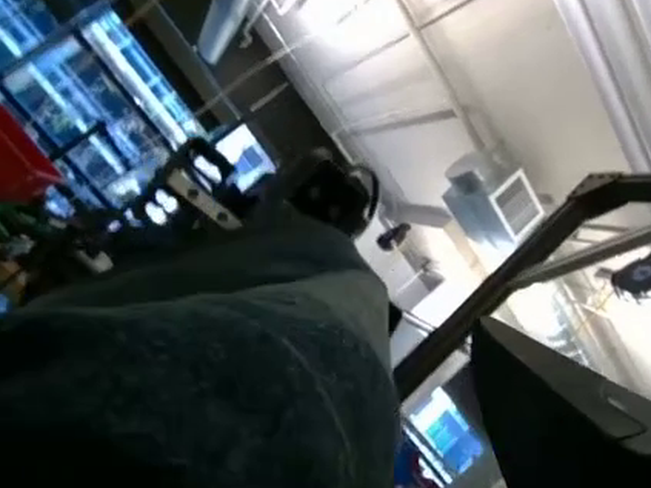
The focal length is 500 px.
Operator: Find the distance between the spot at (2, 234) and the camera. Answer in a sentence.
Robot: The spot at (2, 234) is at a depth of 62.2 inches.
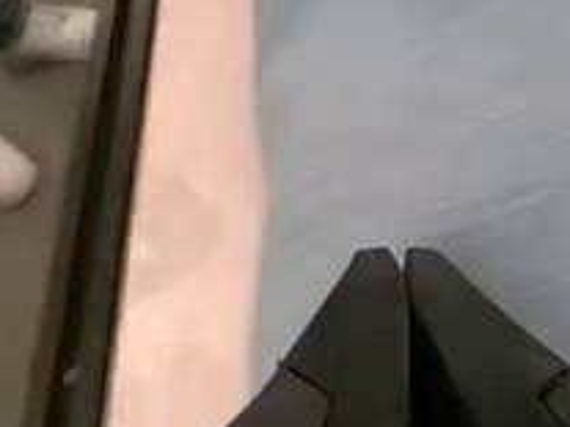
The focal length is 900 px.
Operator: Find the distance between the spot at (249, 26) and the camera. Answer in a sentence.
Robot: The spot at (249, 26) is at a depth of 9.3 inches.
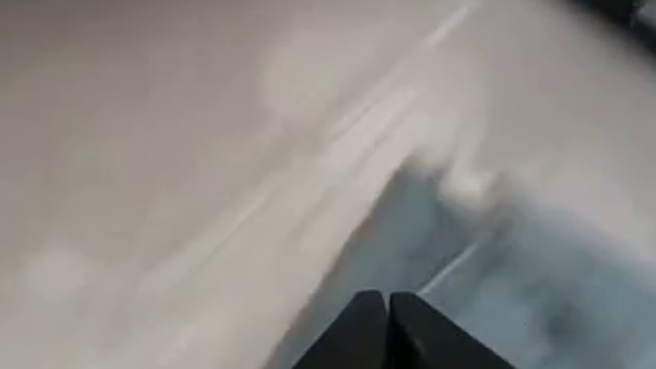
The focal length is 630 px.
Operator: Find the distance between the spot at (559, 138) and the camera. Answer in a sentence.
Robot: The spot at (559, 138) is at a depth of 17.0 inches.
